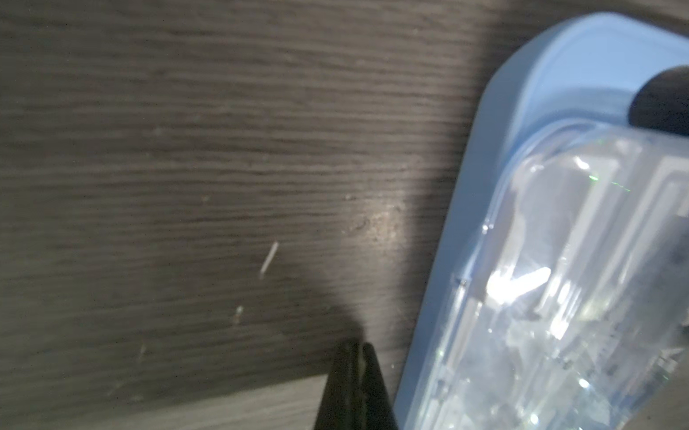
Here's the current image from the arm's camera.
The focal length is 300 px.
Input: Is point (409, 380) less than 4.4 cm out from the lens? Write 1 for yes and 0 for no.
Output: 0
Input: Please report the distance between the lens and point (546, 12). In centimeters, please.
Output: 6.7 cm
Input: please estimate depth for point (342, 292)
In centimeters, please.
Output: 8.7 cm
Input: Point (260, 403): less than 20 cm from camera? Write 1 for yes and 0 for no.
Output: 1
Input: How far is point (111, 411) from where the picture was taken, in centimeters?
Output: 8.2 cm
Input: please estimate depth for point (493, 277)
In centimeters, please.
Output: 8.7 cm
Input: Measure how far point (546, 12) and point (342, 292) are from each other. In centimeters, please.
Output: 8.3 cm
